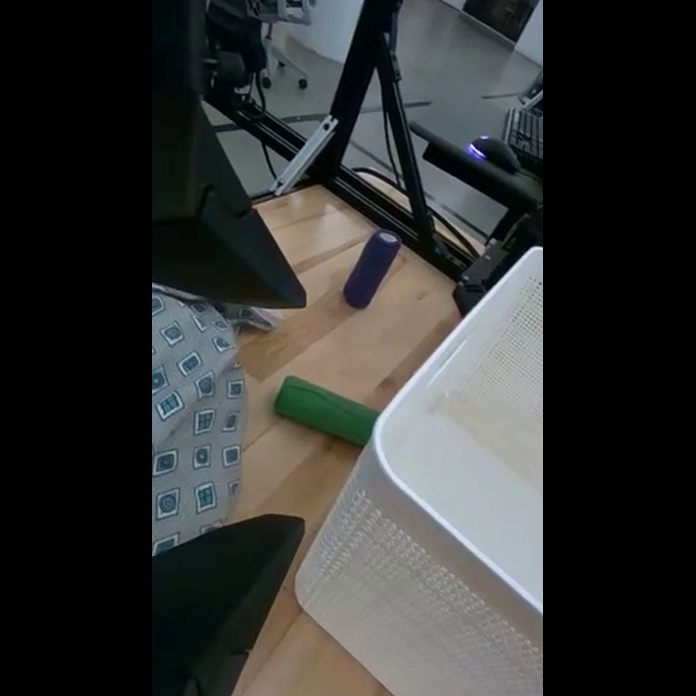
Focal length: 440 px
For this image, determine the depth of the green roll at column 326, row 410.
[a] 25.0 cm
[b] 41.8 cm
b
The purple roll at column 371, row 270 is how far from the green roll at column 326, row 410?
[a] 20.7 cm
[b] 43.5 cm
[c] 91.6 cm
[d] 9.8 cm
a
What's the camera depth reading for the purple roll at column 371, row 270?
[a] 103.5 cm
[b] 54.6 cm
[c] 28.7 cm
b
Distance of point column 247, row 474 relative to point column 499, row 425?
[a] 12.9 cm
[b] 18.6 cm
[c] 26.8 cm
c
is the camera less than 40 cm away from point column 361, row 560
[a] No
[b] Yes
b
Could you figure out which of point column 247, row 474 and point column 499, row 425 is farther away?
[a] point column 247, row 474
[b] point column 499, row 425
b
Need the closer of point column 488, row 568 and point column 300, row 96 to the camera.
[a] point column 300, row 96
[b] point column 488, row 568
b
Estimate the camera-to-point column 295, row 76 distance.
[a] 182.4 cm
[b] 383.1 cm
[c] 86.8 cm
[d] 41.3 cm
b
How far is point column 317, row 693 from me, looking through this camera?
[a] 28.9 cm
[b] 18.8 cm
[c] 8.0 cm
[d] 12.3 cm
a
